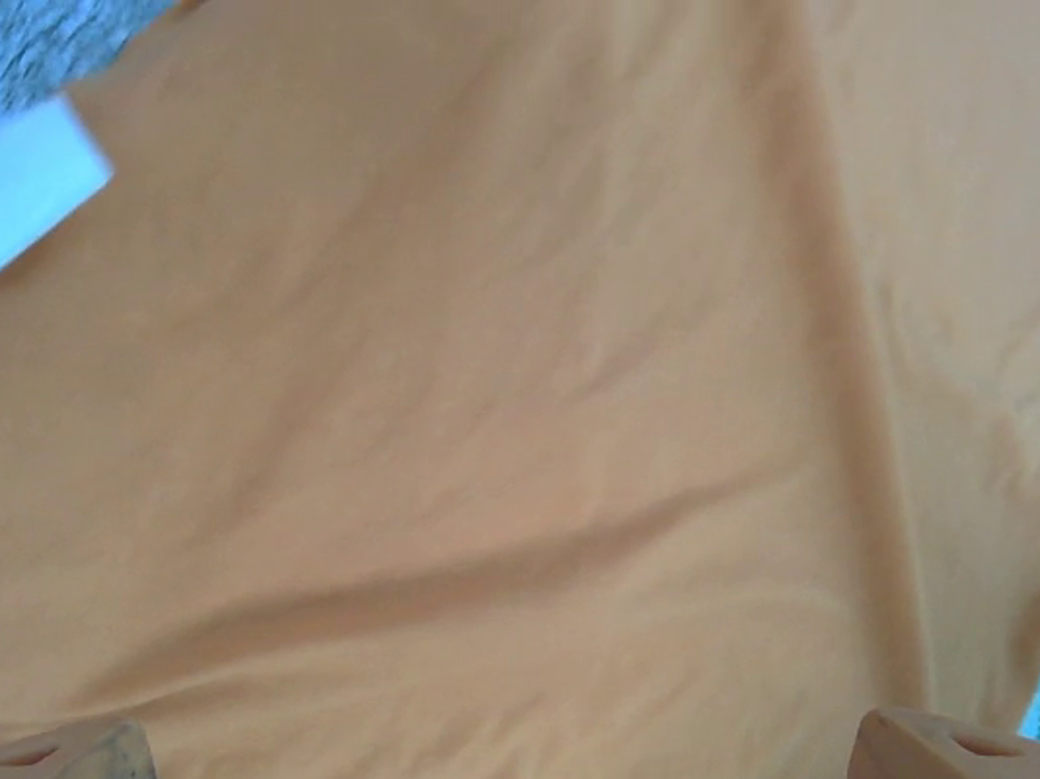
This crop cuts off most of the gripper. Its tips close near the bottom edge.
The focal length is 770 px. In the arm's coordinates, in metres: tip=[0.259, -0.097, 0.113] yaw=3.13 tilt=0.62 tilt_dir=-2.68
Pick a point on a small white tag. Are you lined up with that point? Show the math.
Small white tag: pixel (10, 185)
Where the gripper would land if it went straight down: (263, 555)
Offset right in the image ≈ -0.043 m
Offset up in the image ≈ 0.079 m
Image right, in the arm's axes = (cos(yaw), sin(yaw)) = (cos(3.13), sin(3.13)) = (-1.000, 0.012)
Image up, in the arm's axes = (-sin(yaw), cos(yaw)) = (-0.012, -1.000)
Move = offset right × image right + offset up × image up = -0.043 × (-1.000, 0.012) + 0.079 × (-0.012, -1.000) = (0.042, -0.080) m
New position = tip + move = (0.259, -0.097) + (0.042, -0.080) = (0.301, -0.177) m
Distance to move = √(0.042² + (-0.080)²) = 0.090 m
Lined up (within 0.02 m)? 0.090 ≥ 0.02, so no
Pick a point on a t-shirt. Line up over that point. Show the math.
T-shirt: pixel (513, 429)
Where the gripper would land if it went straight down: (263, 555)
Offset right in the image ≈ 0.071 m
Offset up in the image ≈ 0.024 m
Image right, in the arm's axes = (cos(yaw), sin(yaw)) = (cos(3.13), sin(3.13)) = (-1.000, 0.012)
Image up, in the arm's axes = (-sin(yaw), cos(yaw)) = (-0.012, -1.000)
Move = offset right × image right + offset up × image up = 0.071 × (-1.000, 0.012) + 0.024 × (-0.012, -1.000) = (-0.071, -0.023) m
New position = tip + move = (0.259, -0.097) + (-0.071, -0.023) = (0.188, -0.120) m
Distance to move = √((-0.071)² + (-0.023)²) = 0.075 m
Lined up before the move (within 0.02 m)? 0.075 ≥ 0.02, so no
